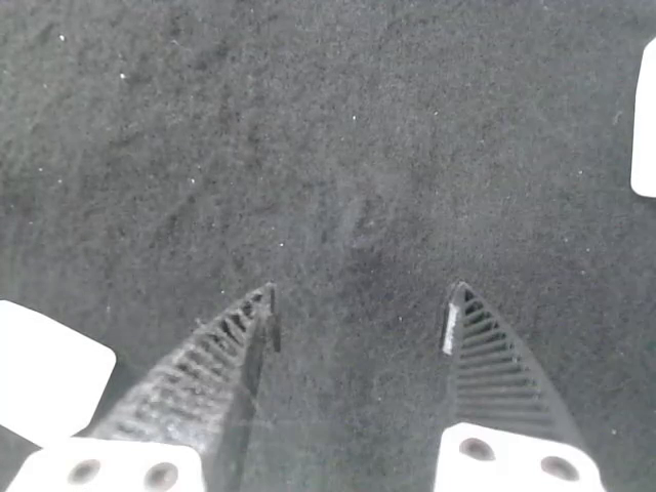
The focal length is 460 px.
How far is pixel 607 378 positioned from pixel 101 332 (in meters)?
0.16

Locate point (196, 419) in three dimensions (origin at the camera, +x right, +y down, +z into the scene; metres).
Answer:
(-0.023, 0.033, 0.084)

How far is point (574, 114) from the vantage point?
14.5 centimetres

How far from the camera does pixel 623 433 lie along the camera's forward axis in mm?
138

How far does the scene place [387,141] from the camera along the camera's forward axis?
0.15 m

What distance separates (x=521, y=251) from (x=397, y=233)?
3.8cm

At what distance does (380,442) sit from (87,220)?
0.406 feet

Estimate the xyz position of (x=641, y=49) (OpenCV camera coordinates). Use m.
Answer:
(0.099, -0.059, 0.144)

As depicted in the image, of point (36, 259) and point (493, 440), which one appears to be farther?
point (36, 259)

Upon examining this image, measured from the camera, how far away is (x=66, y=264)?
0.16 meters

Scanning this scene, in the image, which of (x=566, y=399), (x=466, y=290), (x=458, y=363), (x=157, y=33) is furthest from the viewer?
(x=157, y=33)

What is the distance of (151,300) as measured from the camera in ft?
0.52

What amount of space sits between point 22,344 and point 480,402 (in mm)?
153

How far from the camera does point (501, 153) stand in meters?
0.15

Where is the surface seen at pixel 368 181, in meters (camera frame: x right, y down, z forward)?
(0.015, -0.018, 0.152)

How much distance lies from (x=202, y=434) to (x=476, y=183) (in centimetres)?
10.9

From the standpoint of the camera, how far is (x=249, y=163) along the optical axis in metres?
0.16

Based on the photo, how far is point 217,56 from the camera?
16.1 centimetres

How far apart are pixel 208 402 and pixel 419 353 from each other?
0.08m

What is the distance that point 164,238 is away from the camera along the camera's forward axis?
0.16 metres

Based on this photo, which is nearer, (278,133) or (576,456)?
(576,456)

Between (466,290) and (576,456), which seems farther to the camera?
(466,290)

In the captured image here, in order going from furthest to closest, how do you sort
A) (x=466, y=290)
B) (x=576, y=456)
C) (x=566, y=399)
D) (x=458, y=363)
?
(x=566, y=399) > (x=466, y=290) > (x=458, y=363) > (x=576, y=456)
